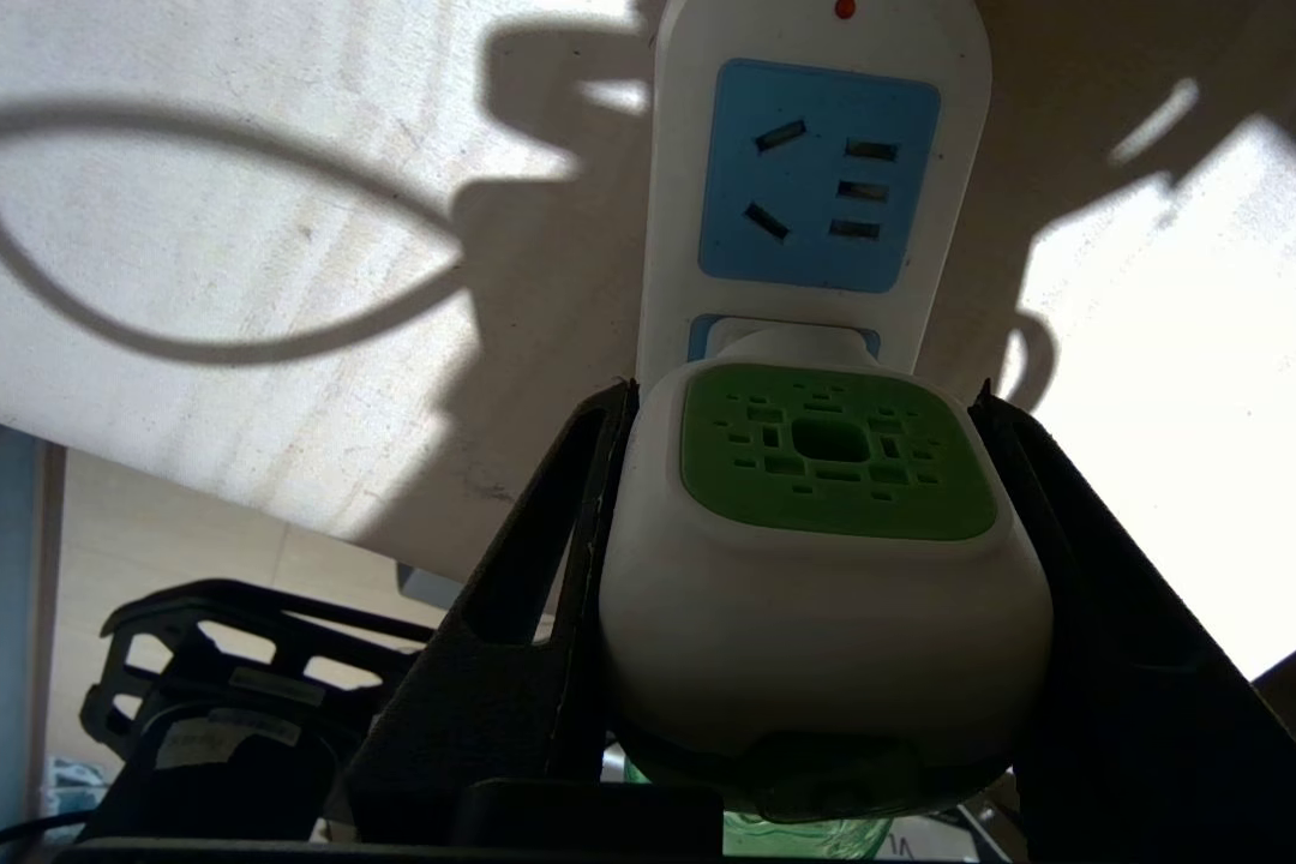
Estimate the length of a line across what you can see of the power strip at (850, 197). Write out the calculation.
Real span ≈ 4.6 cm
Edge pixels: (651, 185), (960, 204)
Apparent span = √((960 - 651)² + (204 - 185)²) = 310 px
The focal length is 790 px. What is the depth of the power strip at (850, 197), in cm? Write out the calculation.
Depth = focal length × real span / apparent span = 790 × 4.6 / 310 = 11.7 cm
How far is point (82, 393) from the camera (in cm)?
18.9
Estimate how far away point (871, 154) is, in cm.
11.0
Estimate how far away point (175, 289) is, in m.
0.173
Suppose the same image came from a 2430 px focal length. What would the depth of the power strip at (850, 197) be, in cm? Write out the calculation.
Depth = focal length × real span / apparent span = 2430 × 4.6 / 310 = 36.1 cm
